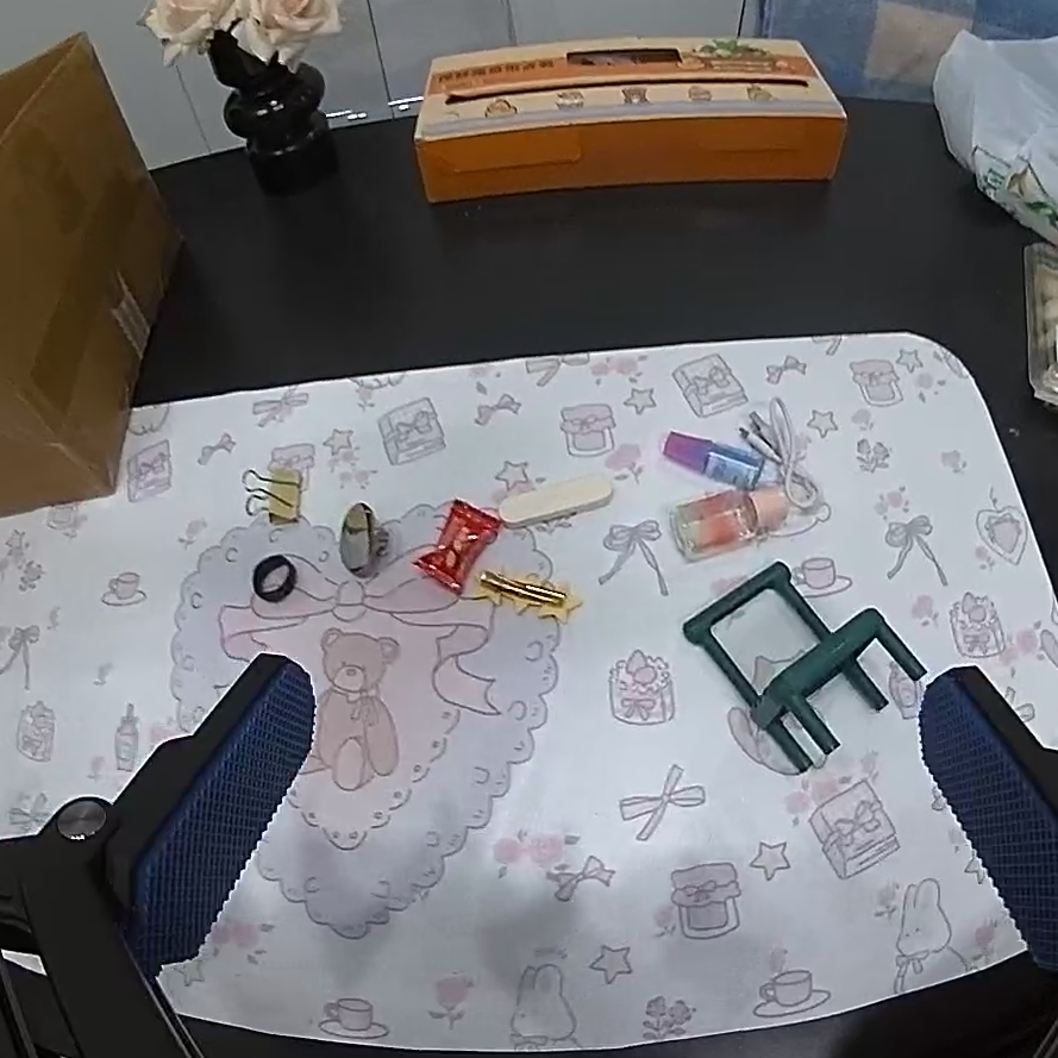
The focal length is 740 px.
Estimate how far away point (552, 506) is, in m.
0.40
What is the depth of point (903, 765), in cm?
32.7
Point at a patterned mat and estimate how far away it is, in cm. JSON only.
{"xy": [54, 693], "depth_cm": 34.1}
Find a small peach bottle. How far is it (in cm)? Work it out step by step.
Location: (732, 519)
Opposite edges: (675, 535), (789, 501)
Span in pixels = √((789 - 675)² + (535 - 501)²) = 119 px
Physical span ≈ 6.4 cm
Distance from the camera = focal length × physical span / span in pixels = 740 × 6.4 / 119 = 39.8 cm
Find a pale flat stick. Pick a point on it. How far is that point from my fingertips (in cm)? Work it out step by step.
Where the fingertips would meet: at (619, 660), depth ≈ 12.9 cm
Pale flat stick: at (559, 499), depth ≈ 40.3 cm
Forward = object depth - fingertip depth = 40.3 - 12.9 = 27.4 cm
Right of the fingertips ≈ -3.0 cm
Down from the fingertips ≈ -1.4 cm
Total distance = √(forward² + right² + down²) = √(27.4² + (-3.0)² + (-1.4)²) = 27.6 cm
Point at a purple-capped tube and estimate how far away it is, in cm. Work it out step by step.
Location: (708, 454)
Opposite edges: (663, 447), (765, 473)
Span in pixels = √((765 - 663)² + (473 - 447)²) = 105 px
Physical span ≈ 6.0 cm
Distance from the camera = focal length × physical span / span in pixels = 740 × 6.0 / 105 = 42.3 cm
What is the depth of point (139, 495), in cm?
41.6
